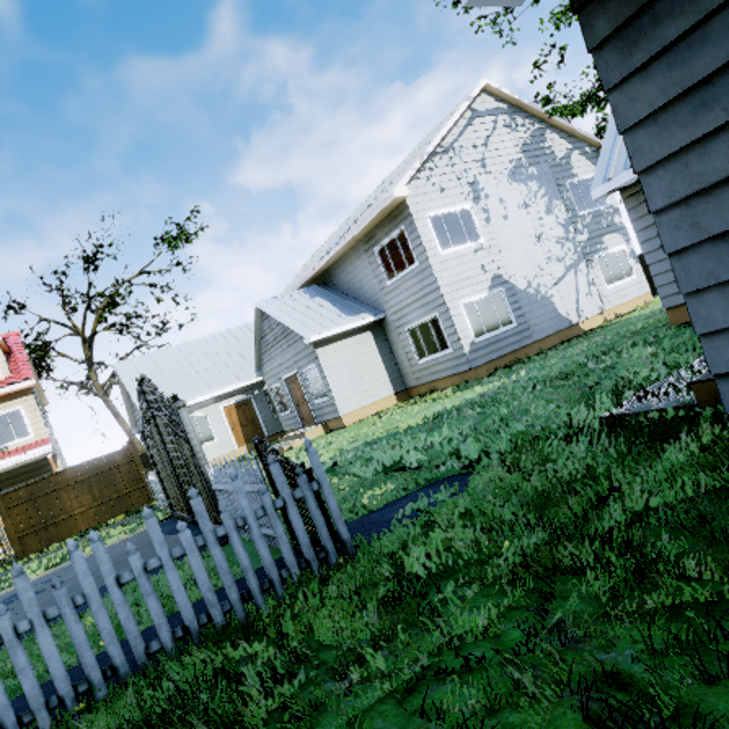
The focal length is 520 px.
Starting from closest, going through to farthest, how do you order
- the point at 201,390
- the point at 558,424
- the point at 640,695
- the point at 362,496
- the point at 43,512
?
the point at 640,695, the point at 558,424, the point at 362,496, the point at 43,512, the point at 201,390

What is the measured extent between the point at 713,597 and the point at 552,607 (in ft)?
2.30

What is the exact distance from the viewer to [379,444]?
34.1 ft

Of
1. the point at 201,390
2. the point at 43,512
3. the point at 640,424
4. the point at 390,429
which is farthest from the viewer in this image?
the point at 201,390

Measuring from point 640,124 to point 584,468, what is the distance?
9.20ft

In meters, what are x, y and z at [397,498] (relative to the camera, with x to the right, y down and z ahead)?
(0.41, 1.76, 6.74)

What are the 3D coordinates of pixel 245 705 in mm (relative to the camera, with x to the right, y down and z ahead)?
(-643, 1837, 2660)

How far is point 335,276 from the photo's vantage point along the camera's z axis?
71.1ft

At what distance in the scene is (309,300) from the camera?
68.7ft

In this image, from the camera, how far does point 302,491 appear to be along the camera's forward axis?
15.1 feet

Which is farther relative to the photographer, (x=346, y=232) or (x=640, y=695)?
(x=346, y=232)

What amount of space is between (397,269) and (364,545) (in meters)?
14.5

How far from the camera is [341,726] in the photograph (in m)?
2.30

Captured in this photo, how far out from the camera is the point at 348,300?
20671mm

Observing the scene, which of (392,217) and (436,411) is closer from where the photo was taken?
(436,411)

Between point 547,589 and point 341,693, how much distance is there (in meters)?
1.29

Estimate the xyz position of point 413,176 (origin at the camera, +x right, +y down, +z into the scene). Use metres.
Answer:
(1.50, -5.90, 17.16)

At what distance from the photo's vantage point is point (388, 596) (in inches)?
132

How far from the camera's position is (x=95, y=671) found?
141 inches

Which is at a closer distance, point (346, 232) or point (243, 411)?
point (346, 232)

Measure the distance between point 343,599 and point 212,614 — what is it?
1093 millimetres

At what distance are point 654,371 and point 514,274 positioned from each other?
12.3 metres

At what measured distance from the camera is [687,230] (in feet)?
10.0
